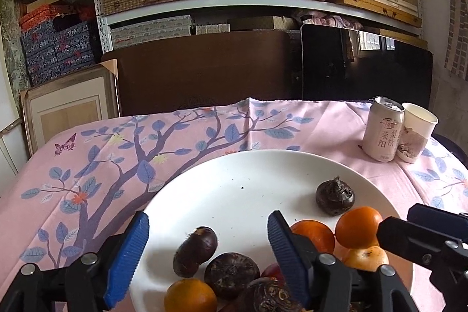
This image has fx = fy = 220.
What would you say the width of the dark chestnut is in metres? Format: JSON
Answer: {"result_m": 0.023}
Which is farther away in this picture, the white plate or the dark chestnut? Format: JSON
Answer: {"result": "white plate"}
